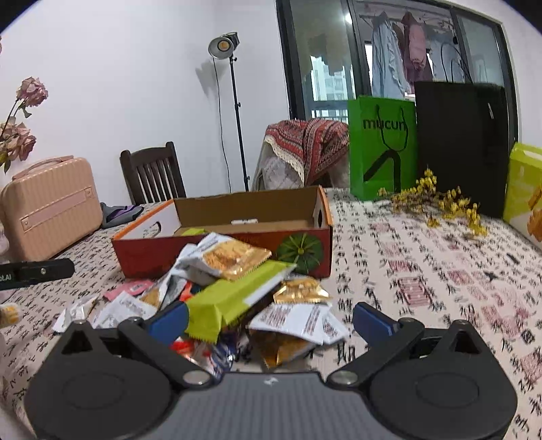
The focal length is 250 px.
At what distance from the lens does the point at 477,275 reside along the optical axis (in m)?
0.265

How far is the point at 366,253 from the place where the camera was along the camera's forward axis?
36.4 cm

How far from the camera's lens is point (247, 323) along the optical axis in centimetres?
21.6

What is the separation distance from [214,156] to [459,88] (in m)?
1.759

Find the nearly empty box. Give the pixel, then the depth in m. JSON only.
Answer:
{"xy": [248, 210], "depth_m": 0.528}

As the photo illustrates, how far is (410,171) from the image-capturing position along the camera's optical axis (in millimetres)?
570

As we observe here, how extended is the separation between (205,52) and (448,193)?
1.994 meters

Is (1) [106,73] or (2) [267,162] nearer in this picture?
(1) [106,73]

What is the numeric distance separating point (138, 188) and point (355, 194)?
2.888 ft

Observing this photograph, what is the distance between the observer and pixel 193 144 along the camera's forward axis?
153.0 cm

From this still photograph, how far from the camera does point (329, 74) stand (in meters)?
1.782

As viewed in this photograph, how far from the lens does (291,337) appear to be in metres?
0.199

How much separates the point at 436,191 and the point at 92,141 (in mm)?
1158

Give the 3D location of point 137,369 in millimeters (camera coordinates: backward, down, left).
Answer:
(-54, 33, 35)

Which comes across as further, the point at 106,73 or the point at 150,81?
the point at 150,81

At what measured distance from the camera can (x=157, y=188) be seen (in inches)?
44.41

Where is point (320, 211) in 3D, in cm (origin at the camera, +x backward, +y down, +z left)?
(-42.0, -5.6, -8.3)

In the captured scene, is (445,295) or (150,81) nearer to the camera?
(445,295)

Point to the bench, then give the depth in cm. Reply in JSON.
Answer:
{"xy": [423, 270], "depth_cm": 29.9}
